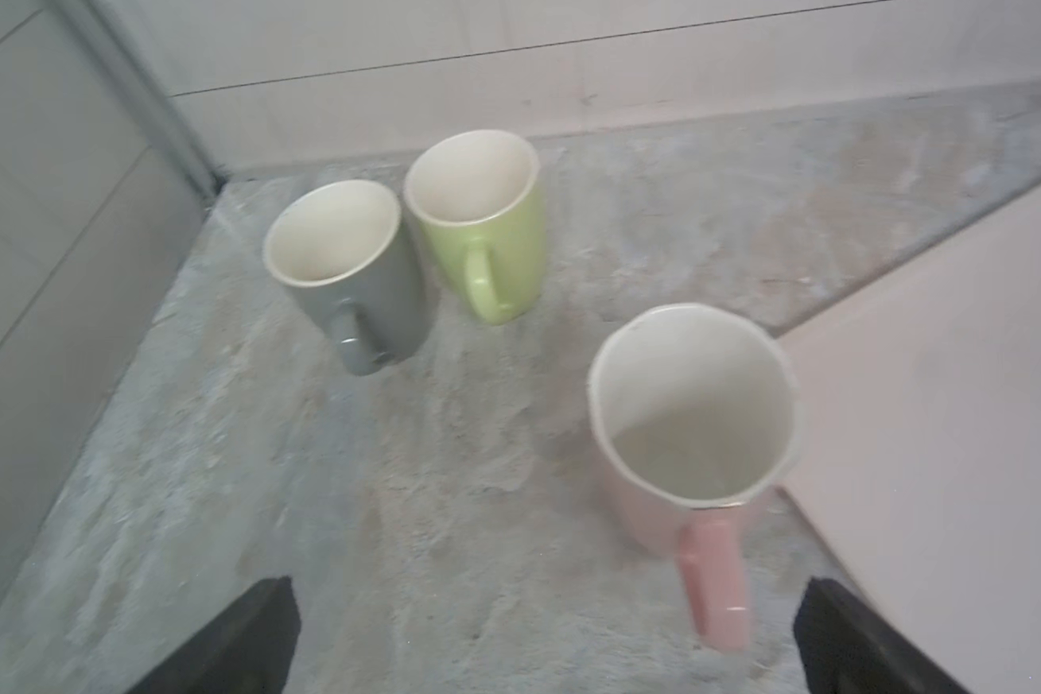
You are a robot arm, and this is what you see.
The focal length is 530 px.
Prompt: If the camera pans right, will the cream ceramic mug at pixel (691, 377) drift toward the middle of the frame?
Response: Yes.

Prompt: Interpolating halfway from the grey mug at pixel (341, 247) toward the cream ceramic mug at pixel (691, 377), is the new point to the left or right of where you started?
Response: Right.

